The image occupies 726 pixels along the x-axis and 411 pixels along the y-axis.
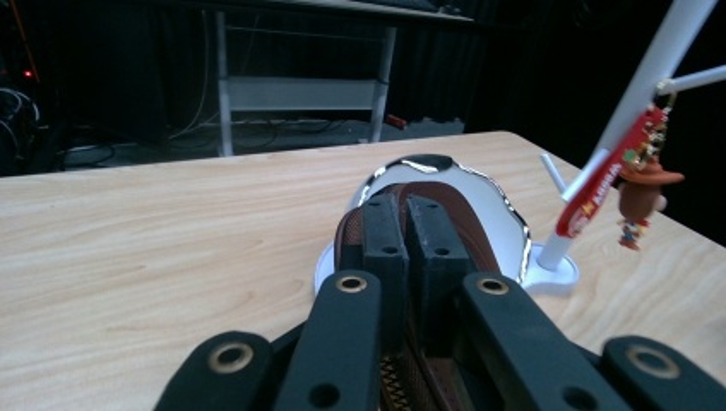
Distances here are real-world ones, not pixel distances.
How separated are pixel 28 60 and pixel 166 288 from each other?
5.943 ft

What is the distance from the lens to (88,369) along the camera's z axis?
0.23 meters

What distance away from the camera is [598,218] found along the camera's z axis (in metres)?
0.48

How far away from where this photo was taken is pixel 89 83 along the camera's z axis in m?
1.49

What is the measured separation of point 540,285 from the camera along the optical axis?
0.34m

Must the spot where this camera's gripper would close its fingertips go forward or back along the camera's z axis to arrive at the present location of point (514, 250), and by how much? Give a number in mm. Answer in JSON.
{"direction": "forward", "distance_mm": 153}

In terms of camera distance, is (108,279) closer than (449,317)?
No

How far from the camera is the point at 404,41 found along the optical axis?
2168 mm

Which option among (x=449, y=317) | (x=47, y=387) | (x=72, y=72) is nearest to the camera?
(x=449, y=317)

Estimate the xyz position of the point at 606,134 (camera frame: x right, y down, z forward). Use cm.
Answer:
(19.0, -5.6, 28.8)

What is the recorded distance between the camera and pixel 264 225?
1.228 ft

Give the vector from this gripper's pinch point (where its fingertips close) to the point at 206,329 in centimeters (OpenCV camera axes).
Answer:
(-12.2, 8.1, 15.2)

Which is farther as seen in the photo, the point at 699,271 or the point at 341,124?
the point at 341,124

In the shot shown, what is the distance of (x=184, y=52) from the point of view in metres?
1.63

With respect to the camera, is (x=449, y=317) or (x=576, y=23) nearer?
(x=449, y=317)

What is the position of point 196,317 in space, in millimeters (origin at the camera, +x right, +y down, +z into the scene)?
(-123, 82, 272)

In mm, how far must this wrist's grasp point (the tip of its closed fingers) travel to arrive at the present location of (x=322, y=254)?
219

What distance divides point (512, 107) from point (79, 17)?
5.440 ft

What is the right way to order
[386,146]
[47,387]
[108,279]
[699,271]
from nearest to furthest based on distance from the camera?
[47,387]
[108,279]
[699,271]
[386,146]

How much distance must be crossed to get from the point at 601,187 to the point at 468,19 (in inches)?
50.36

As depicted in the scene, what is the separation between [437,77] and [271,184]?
2241 mm

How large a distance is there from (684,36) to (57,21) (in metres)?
1.92

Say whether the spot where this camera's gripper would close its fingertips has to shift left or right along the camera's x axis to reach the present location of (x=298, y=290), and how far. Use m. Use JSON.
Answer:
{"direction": "left", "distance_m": 0.063}

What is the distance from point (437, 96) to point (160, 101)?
175.0cm

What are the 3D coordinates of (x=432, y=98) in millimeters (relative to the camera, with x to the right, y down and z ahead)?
(469, -730, 2524)

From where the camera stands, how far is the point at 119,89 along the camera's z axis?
142.7cm

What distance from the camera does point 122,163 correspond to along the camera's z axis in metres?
1.61
